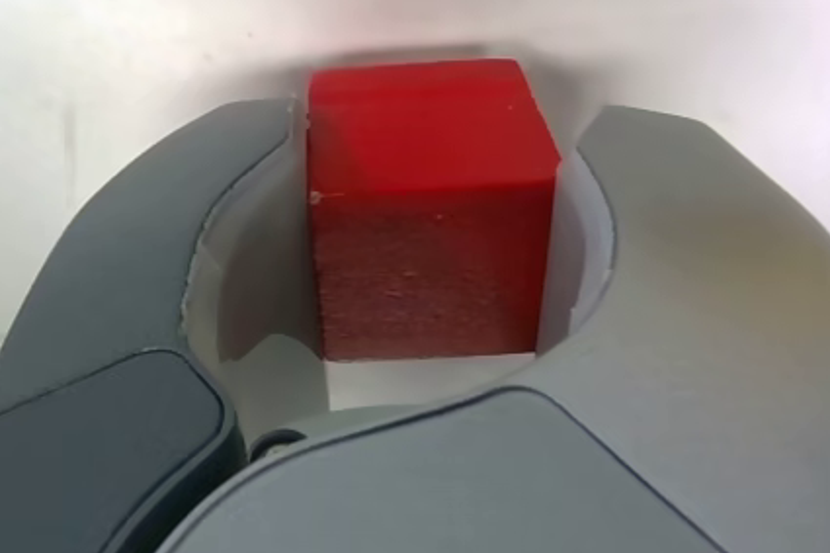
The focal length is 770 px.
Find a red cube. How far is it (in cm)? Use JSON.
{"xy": [432, 157], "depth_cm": 12.0}
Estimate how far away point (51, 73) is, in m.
0.168
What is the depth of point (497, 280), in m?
0.120
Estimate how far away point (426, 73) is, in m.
0.147
